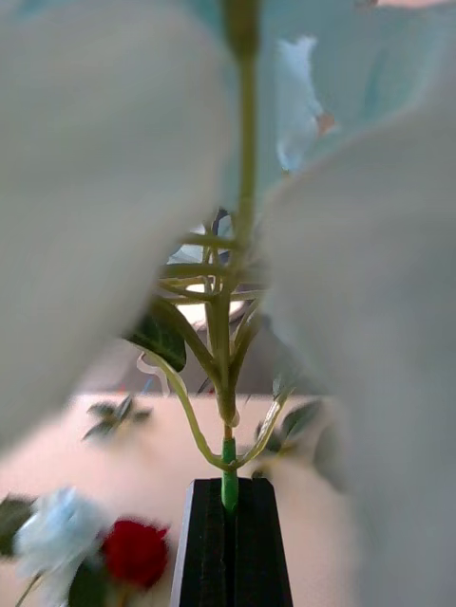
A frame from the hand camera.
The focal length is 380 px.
### In this picture, how far from the camera is the spot at (86, 561)? Tell me briefly.
423 millimeters from the camera.

### Estimate the distance between the camera and the spot at (376, 559). Tell me briefly.
Somewhere near 371 millimeters.

### Give the depth of the spot at (293, 434) relative to the camera. Tell me briefly.
506 millimeters, roughly.

### Measure the spot at (284, 477) to the spot at (105, 377), straight line. Tell me briefly.
Close to 1806 millimeters.

### Are the camera and the spot at (135, 469) separated by more than 1100 millimeters?
no

